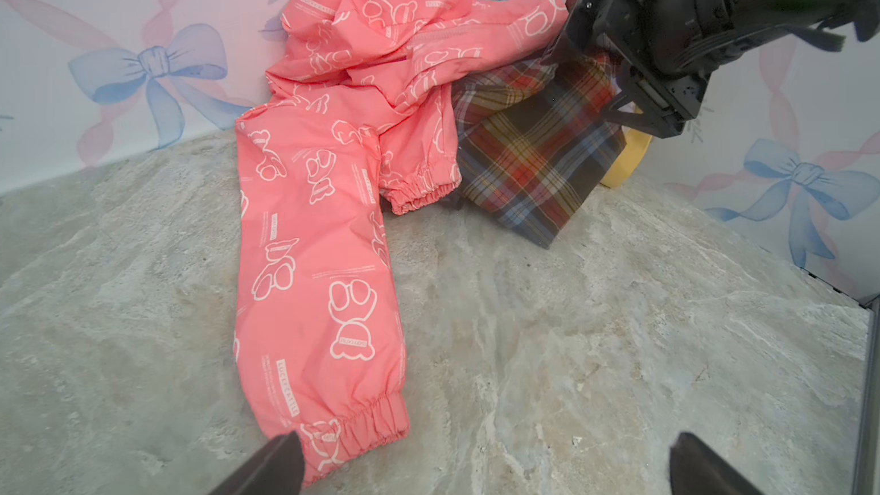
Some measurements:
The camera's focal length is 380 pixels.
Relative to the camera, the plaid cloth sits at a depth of 416 mm.
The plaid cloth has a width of 186 mm.
